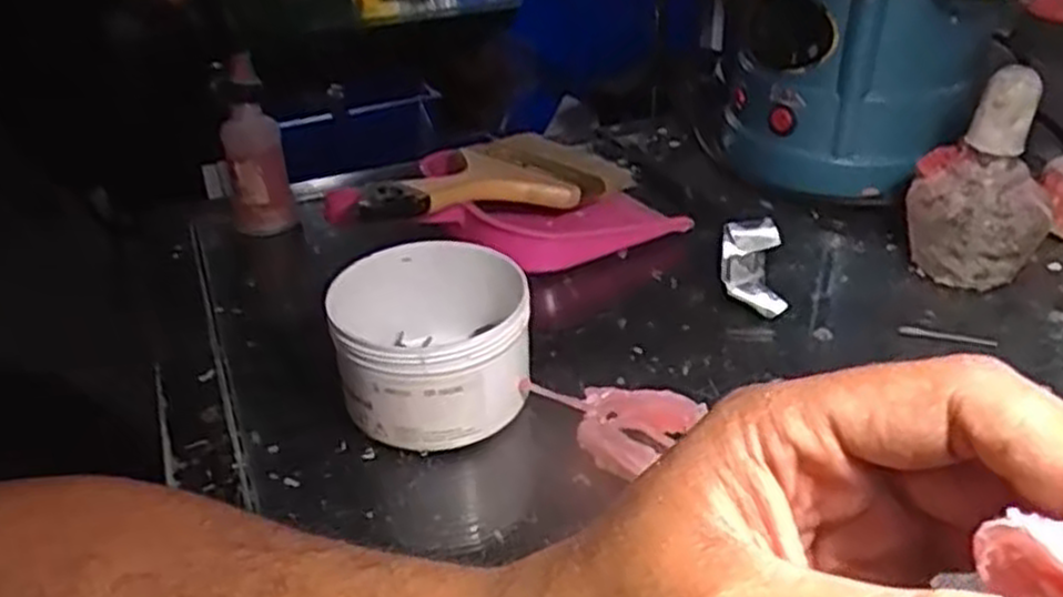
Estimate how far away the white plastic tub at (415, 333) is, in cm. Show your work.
Edges: (431, 240), (429, 452)
Real size: about 10.2 cm
Apparent size = sqrt((431 - 429)^2 + (452 - 240)^2) = 212 px
Focal length: about 870 px
Distance from the camera = focal length * real size / apparent size = 870 * 10.2 / 212 = 41.9 cm
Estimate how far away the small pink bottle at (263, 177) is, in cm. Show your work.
Edges: (246, 103), (268, 236)
Real size: about 9.0 cm
Apparent size = sqrt((268 - 246)^2 + (236 - 103)^2) = 135 px
Distance from the camera = focal length * real size / apparent size = 870 * 9.0 / 135 = 58.0 cm
